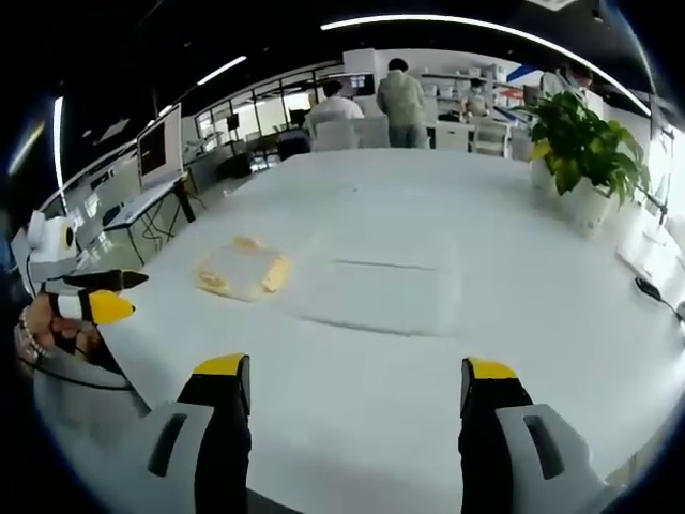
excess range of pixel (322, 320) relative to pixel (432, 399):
9 centimetres
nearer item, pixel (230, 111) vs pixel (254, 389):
pixel (254, 389)
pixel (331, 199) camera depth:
54 centimetres
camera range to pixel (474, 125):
228 centimetres
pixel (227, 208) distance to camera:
62 centimetres
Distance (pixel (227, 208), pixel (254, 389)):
60 centimetres
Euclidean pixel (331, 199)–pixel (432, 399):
48 centimetres
